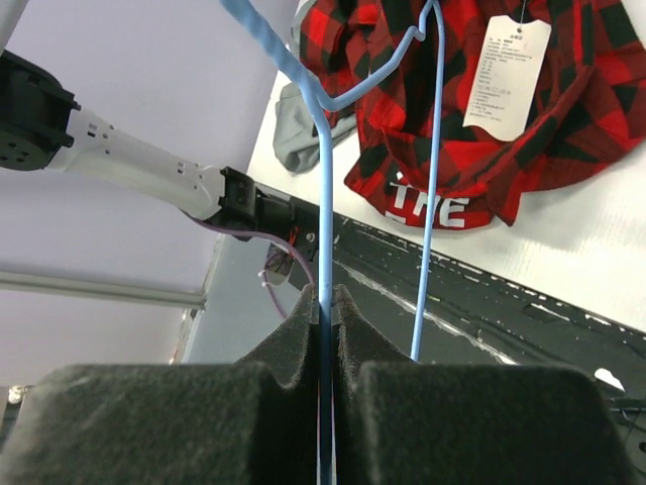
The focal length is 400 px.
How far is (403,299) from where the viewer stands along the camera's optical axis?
0.440 m

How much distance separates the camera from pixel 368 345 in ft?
0.283

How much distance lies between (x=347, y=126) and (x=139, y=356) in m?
0.706

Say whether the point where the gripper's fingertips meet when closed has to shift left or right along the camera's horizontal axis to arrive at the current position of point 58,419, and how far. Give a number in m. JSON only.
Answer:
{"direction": "left", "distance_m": 0.021}

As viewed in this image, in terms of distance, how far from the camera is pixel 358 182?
479 millimetres

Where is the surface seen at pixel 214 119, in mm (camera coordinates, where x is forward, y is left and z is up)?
(821, 239, 266)

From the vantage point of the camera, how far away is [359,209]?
534mm

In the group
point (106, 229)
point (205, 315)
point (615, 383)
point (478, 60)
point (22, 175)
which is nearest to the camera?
point (615, 383)

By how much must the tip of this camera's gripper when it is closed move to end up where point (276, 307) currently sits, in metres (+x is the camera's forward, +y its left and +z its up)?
(0.506, 0.087, -0.083)

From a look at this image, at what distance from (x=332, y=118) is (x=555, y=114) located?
36.1cm

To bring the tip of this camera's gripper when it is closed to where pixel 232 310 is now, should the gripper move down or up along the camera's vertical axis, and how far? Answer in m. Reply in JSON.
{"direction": "down", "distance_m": 0.110}

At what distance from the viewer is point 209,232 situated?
0.881 meters

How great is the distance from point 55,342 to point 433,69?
0.850 m

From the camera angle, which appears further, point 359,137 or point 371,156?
point 359,137

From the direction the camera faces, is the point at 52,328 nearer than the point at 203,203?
No

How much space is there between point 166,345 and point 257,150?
499 millimetres

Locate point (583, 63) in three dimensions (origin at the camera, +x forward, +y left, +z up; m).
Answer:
(0.275, -0.179, 0.130)

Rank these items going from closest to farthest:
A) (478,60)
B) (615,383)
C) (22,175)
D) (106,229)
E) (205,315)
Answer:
(615,383)
(478,60)
(22,175)
(106,229)
(205,315)

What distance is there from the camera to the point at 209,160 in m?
0.838

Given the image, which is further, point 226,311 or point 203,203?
point 226,311

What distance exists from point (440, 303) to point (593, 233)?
0.490 ft

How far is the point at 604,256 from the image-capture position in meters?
0.295

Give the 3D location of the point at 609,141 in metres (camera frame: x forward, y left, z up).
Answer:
(0.293, -0.210, 0.079)

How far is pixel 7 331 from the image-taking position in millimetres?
735

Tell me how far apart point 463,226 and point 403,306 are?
111 mm

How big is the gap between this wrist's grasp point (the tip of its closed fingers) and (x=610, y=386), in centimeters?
24.9

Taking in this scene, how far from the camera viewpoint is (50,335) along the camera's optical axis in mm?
779
